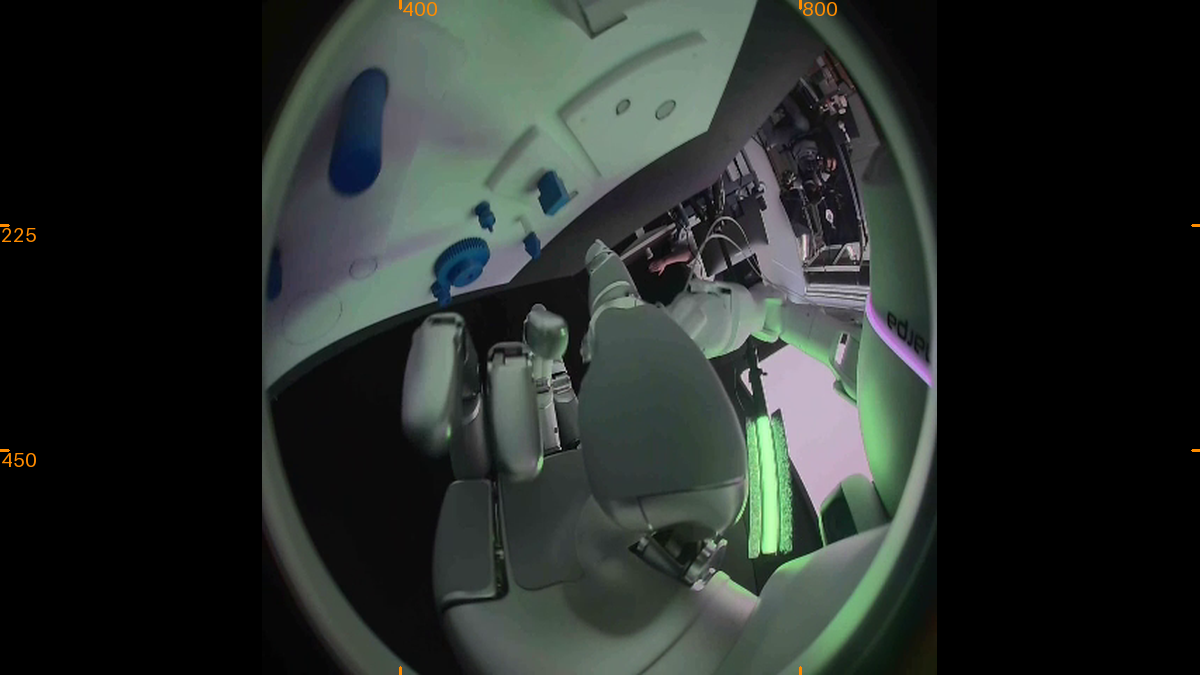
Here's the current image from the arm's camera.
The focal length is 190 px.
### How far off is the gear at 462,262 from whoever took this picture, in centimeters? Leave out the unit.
15.2

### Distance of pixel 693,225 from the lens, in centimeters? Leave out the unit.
119.8

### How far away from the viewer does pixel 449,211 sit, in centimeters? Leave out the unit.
10.6

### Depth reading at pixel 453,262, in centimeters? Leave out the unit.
14.4

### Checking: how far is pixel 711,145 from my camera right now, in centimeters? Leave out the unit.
22.3

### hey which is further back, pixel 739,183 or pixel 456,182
pixel 739,183

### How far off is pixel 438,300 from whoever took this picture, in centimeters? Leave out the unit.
16.8

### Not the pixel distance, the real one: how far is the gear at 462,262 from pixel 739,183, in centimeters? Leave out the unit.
149.1

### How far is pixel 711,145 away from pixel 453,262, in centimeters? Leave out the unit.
39.8

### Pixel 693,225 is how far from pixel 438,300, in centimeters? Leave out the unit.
150.6

